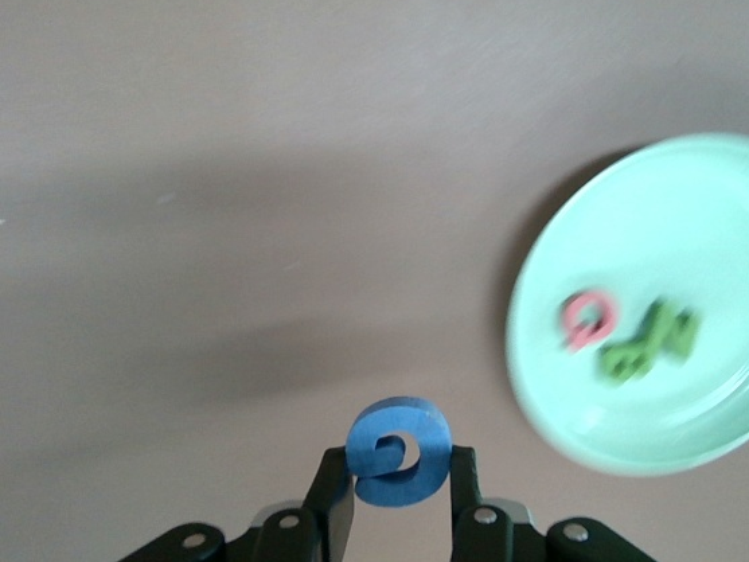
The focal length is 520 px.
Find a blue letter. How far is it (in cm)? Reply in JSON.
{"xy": [396, 452], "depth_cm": 14.9}
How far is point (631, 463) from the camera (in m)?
0.315
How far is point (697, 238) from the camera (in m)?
0.300
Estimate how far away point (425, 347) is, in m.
0.300
